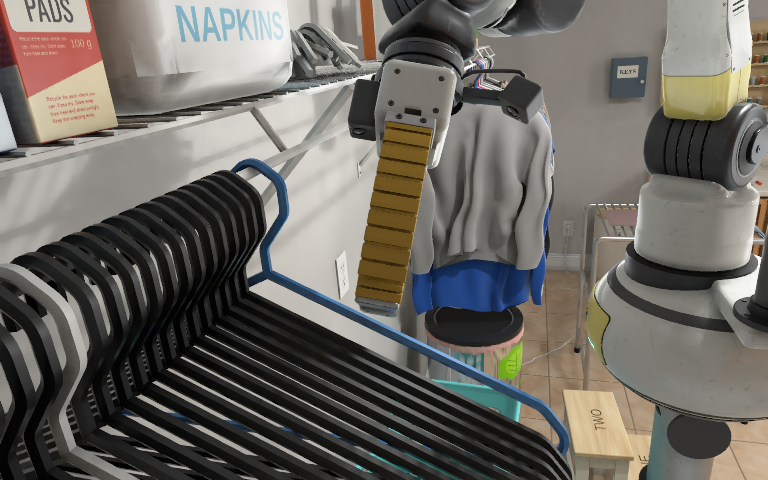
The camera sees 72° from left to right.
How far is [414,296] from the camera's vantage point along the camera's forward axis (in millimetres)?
1965

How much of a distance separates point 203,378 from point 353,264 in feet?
4.068

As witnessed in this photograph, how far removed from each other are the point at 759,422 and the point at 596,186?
1818 mm

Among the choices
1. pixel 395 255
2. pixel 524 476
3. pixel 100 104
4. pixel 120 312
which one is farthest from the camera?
pixel 395 255

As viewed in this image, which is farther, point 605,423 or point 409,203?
point 605,423

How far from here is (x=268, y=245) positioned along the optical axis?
365 millimetres

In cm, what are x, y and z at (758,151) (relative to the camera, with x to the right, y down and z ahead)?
(49.6, -11.7, 70.0)

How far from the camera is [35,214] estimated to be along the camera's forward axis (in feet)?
1.760

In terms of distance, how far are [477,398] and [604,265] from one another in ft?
6.932

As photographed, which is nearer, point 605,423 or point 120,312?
point 120,312

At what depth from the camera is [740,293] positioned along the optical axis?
691 millimetres

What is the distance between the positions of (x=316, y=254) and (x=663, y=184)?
0.750m

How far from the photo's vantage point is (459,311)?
213.9cm

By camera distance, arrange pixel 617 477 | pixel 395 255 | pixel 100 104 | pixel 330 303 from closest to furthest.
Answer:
pixel 100 104, pixel 395 255, pixel 330 303, pixel 617 477

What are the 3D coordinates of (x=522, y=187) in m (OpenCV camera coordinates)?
(0.465, -0.176, 1.775)

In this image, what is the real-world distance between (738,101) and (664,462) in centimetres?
60.4

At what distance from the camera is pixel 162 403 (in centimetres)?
25.1

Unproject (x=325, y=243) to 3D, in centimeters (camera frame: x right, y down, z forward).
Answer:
(-14.4, 0.9, 130.0)

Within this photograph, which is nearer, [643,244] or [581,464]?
[643,244]

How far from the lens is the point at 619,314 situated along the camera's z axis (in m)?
0.795

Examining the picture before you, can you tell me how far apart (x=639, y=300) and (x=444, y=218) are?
109.0cm

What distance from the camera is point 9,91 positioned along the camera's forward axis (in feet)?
0.745

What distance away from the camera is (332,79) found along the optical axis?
1.929 feet
